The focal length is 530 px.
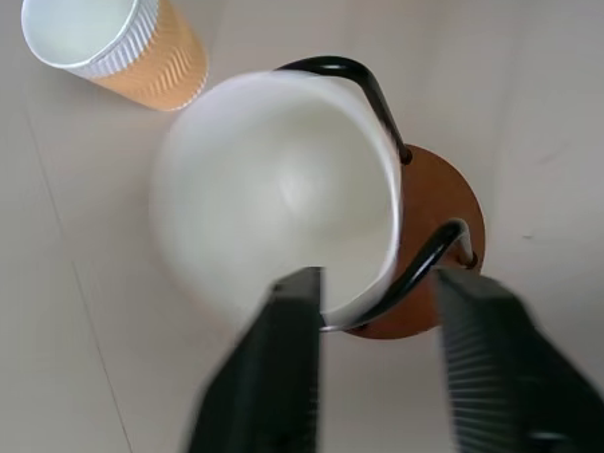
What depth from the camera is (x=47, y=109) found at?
36.4 cm

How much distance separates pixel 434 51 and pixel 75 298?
10.55 inches

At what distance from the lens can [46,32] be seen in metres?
0.281

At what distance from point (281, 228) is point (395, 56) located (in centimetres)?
15.7

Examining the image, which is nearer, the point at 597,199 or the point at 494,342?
the point at 494,342

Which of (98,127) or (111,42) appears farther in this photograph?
(98,127)

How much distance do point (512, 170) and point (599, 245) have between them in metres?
0.055

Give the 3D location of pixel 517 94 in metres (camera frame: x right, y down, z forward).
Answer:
(0.111, -0.068, 0.267)

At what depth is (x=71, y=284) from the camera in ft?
1.140

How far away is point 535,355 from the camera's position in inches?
2.71

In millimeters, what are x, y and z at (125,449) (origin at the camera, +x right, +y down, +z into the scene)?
(-108, 137, 321)

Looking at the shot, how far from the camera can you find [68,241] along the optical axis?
0.350 m

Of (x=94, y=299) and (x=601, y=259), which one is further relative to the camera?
(x=94, y=299)

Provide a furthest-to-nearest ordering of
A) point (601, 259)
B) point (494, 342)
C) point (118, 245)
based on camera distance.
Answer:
point (118, 245)
point (601, 259)
point (494, 342)

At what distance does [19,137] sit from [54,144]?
3.2 cm

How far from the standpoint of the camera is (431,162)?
0.890 feet

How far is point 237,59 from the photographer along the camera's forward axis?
0.321 m

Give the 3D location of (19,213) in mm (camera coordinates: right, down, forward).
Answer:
(-194, -9, 366)

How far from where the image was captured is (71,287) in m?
0.347

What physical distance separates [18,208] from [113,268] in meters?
0.090

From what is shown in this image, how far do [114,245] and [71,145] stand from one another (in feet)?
0.251

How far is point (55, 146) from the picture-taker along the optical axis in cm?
35.9

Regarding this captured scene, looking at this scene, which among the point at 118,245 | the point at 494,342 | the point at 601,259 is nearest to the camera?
the point at 494,342
